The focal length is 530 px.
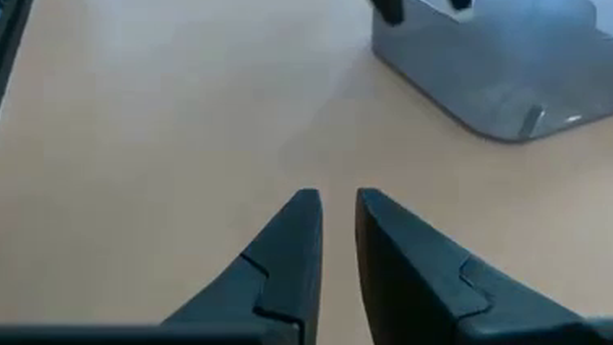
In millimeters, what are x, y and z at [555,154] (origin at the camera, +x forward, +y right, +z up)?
(257, 120, 9)

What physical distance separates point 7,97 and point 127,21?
0.321 feet

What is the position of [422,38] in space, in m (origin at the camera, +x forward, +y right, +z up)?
(0.269, 0.059, 0.069)

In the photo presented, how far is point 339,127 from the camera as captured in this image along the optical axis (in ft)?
0.850

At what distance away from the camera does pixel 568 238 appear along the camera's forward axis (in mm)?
215

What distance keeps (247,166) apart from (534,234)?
121 millimetres

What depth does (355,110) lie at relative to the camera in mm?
272

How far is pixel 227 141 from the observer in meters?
0.242

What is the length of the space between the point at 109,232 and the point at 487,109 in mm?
175

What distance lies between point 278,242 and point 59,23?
0.294m

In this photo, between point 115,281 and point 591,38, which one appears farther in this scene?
point 591,38

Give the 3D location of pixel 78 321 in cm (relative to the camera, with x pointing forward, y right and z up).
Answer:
(16.7, -7.1, -4.6)

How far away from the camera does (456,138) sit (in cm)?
26.1

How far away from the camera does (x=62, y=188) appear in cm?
21.0

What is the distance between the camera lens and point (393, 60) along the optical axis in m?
0.302

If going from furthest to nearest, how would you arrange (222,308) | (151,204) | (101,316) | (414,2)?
(414,2), (151,204), (101,316), (222,308)

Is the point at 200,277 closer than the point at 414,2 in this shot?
Yes

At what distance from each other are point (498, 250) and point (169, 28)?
229 mm

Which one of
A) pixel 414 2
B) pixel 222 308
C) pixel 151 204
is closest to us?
pixel 222 308

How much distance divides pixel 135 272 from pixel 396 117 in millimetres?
149

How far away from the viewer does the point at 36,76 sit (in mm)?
269

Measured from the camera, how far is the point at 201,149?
9.29 inches

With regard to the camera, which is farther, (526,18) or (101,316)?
(526,18)
